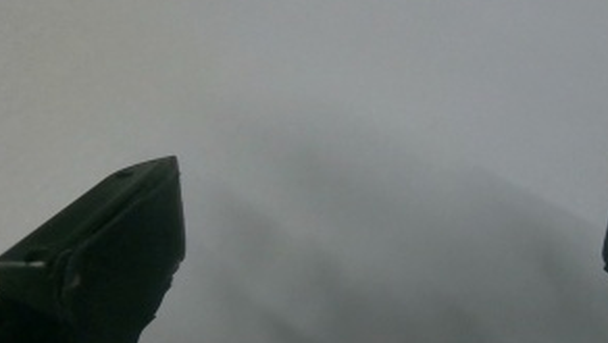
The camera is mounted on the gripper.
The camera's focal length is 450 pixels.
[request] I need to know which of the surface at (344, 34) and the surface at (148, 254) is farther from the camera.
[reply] the surface at (344, 34)
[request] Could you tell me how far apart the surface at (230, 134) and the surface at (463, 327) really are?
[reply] about 9.7 cm
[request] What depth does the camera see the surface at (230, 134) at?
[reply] about 16.1 cm
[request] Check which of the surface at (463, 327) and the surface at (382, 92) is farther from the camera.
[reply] the surface at (382, 92)
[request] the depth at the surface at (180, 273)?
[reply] about 13.6 cm
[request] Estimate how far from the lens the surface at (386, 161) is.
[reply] about 15.1 cm
